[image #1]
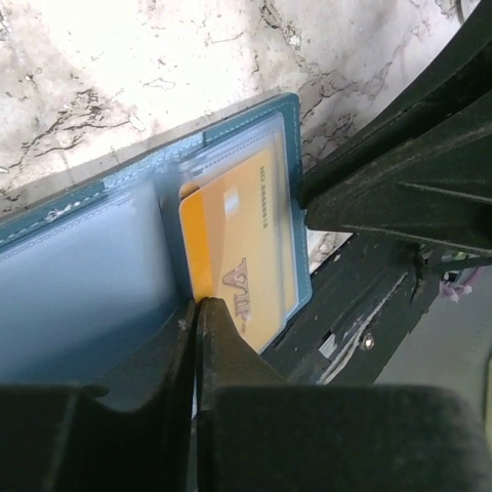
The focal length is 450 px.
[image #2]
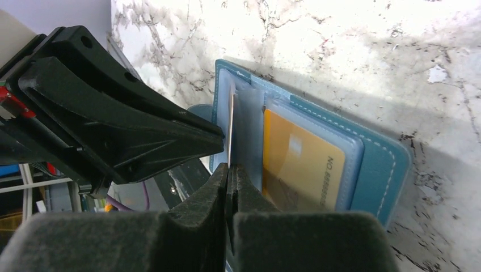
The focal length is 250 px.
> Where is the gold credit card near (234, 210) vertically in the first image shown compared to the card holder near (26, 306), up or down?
up
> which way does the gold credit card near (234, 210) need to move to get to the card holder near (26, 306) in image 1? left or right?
left
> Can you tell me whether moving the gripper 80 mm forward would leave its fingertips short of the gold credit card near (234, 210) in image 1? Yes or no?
no
